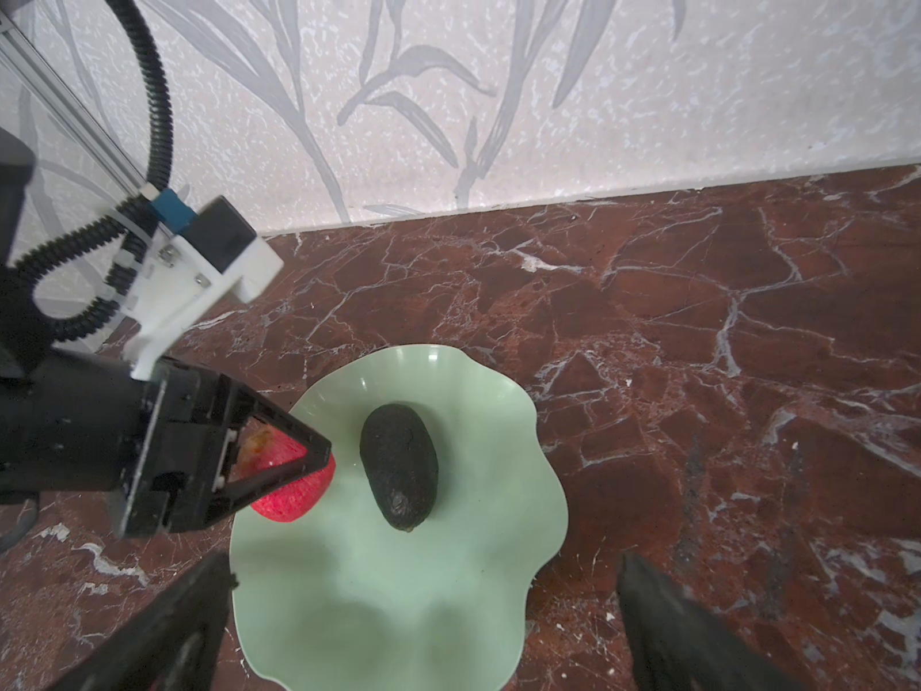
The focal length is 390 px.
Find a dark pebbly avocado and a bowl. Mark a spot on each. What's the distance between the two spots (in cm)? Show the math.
Dark pebbly avocado: pixel (395, 442), depth ≈ 28.4 cm
Bowl: pixel (369, 608), depth ≈ 27.0 cm
Offset in the image plane ≈ 10.5 cm
Depth offset = 28.4 - 27.0 = 1.4 cm
Distance = sqrt(offset in the image plane^2 + depth offset^2) = sqrt(10.5^2 + 1.4^2) = 10.6 cm
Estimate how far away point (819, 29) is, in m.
0.34
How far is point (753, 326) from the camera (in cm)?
30.8
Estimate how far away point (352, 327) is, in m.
0.46
